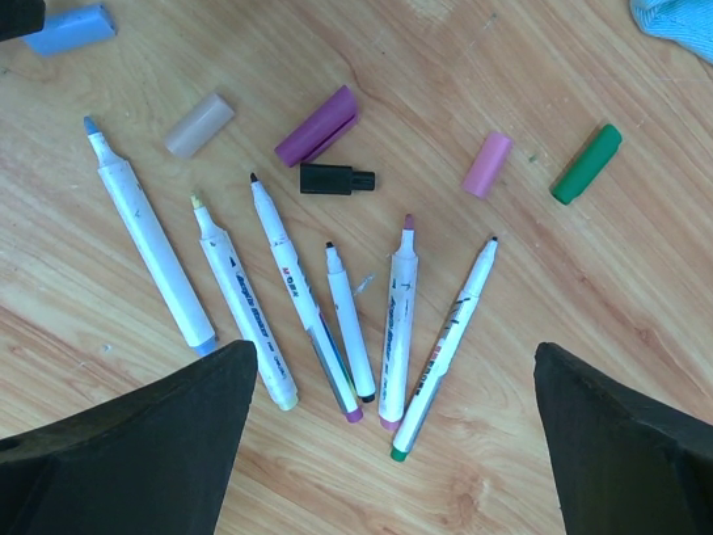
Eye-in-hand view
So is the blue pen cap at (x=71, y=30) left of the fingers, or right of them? Left.
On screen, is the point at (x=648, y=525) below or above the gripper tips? Below.
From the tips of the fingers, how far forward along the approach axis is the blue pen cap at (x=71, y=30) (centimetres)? 12.1 cm.
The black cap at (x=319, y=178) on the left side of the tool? Yes.
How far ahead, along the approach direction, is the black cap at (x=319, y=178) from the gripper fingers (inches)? 4.0 in.
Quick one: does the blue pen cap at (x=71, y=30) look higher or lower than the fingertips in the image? Higher.
